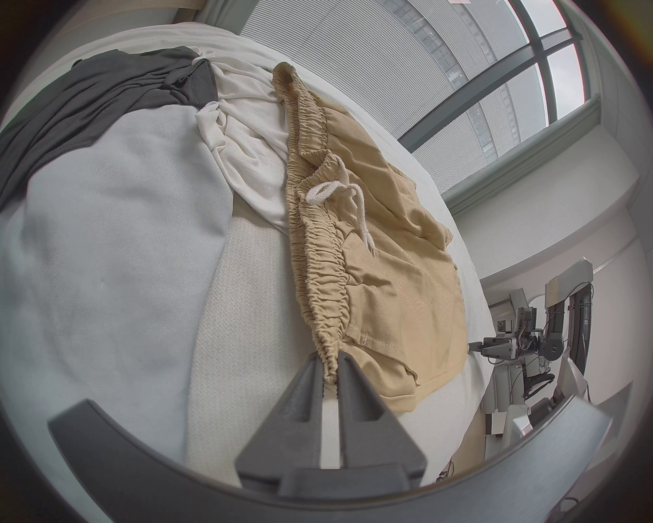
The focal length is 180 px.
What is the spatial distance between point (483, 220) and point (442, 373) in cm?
202.9

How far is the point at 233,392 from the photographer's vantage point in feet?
0.238

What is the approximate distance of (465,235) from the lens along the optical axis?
1578 mm

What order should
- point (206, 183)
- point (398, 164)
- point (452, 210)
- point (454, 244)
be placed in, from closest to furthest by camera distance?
point (206, 183) < point (398, 164) < point (454, 244) < point (452, 210)

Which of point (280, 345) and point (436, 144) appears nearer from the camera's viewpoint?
point (280, 345)

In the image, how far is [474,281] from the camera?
65.4 centimetres

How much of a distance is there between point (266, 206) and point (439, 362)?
0.273 m

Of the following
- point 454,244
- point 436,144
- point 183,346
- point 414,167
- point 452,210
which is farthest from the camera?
point 452,210

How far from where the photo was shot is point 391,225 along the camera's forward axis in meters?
0.210

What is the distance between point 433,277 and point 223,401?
29.8cm

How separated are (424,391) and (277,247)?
217mm

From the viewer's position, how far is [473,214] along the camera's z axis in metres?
1.521

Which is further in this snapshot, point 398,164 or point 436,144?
point 436,144

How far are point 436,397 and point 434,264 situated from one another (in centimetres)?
20.6

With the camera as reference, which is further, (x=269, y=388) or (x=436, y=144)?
(x=436, y=144)

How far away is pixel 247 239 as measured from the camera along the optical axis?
0.381ft

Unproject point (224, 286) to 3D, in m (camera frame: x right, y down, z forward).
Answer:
(-0.061, 0.015, 0.095)

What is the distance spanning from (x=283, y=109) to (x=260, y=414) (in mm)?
254

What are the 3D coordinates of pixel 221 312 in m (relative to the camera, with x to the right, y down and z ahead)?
(-0.059, 0.029, 0.088)

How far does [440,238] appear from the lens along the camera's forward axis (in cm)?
26.8

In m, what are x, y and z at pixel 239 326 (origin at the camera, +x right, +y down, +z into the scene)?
(-0.050, 0.037, 0.091)

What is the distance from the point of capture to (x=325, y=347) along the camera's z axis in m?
0.080

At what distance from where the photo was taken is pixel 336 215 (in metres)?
0.133
